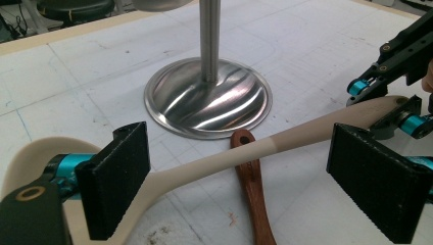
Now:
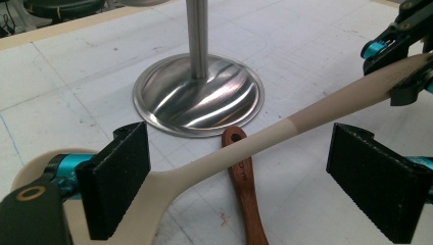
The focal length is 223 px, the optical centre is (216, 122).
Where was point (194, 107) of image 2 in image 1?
[203, 110]
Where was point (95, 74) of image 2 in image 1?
[108, 75]
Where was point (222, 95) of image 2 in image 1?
[230, 98]
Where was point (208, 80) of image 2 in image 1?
[218, 83]
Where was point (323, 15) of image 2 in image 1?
[330, 23]
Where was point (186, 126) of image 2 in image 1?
[195, 127]
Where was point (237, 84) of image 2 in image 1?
[245, 88]
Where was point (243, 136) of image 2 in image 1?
[251, 139]
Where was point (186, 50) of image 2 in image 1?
[196, 54]
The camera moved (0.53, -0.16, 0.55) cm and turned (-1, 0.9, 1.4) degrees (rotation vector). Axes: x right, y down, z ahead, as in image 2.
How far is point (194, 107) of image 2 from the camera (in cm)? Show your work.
In image 1: (203, 110)
Lens distortion: small
Without the rotation = (203, 110) rotated by (1, -0.9, -1.4) degrees = (199, 106)
Parallax in x = 199 − 194 = 5 px, too small to triangulate
Estimated depth ≈ 23.2 cm
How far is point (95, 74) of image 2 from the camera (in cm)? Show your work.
In image 1: (108, 75)
Lens distortion: small
Without the rotation = (108, 75) rotated by (1, -0.9, -1.4) degrees = (102, 73)
Parallax in x = 102 − 95 = 7 px, too small to triangulate
Estimated depth ≈ 27.0 cm
